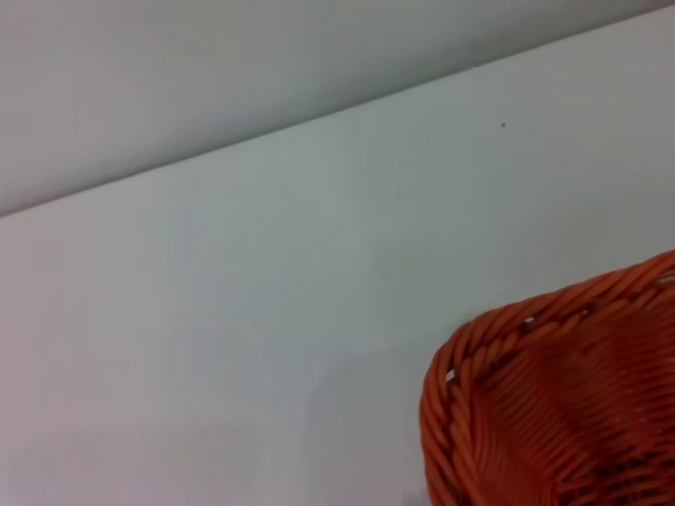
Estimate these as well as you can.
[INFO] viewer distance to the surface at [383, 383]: 286 mm
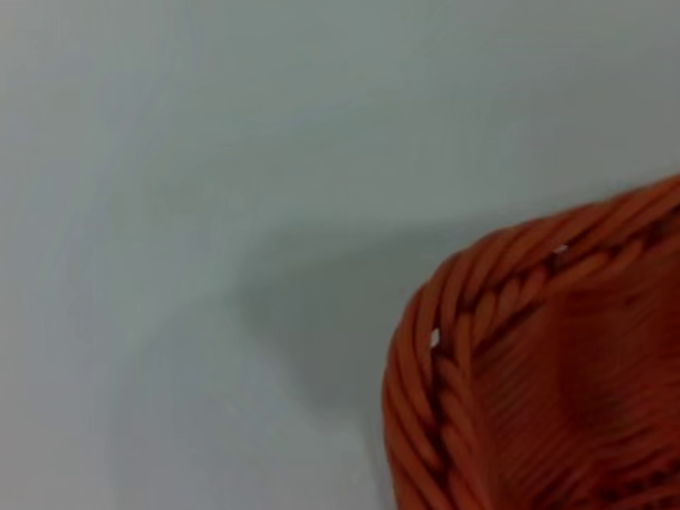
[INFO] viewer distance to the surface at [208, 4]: 298 mm
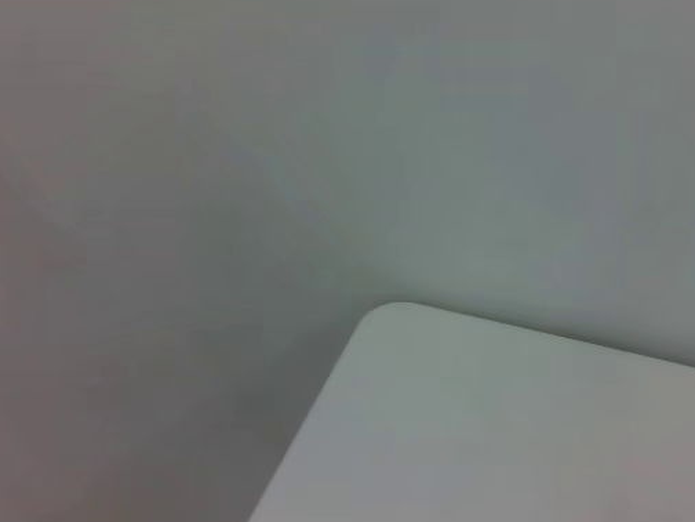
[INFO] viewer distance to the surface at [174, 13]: 444 mm
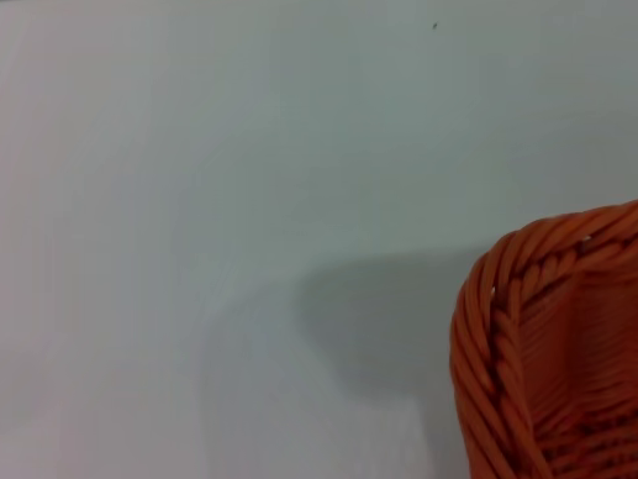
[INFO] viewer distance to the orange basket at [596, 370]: 244 mm
